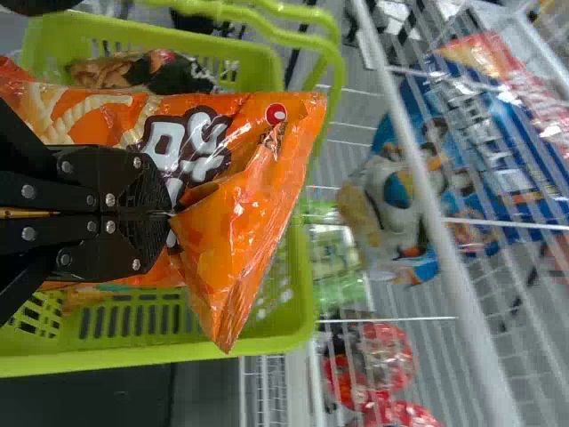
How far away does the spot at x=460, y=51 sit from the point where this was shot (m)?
0.437 m
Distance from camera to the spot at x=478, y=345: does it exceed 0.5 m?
no
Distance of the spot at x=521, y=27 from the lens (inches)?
18.0 in
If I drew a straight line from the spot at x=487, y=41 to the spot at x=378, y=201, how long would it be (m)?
0.246 m
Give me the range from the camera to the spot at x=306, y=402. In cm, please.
64.6 cm
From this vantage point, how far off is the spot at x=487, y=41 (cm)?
44.3 cm
